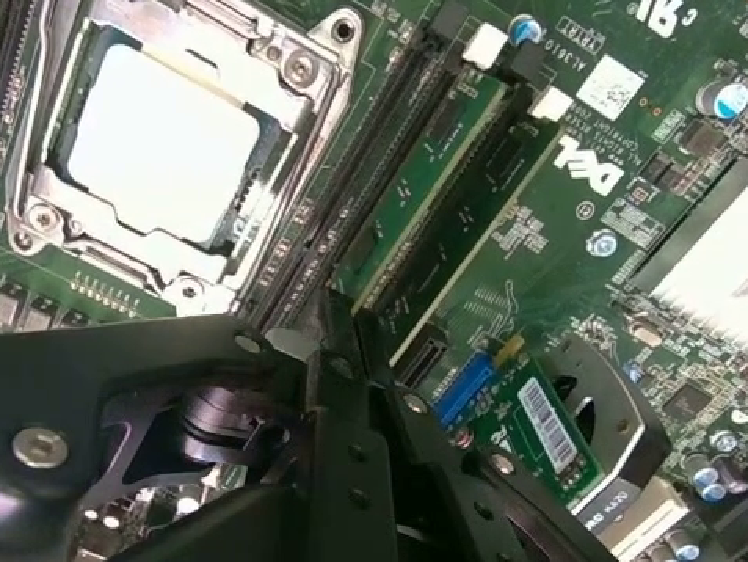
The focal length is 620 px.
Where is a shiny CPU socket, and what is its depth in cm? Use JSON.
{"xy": [181, 137], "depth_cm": 16.2}
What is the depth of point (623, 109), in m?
0.160
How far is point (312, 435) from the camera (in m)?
0.098
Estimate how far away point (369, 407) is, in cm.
13.1
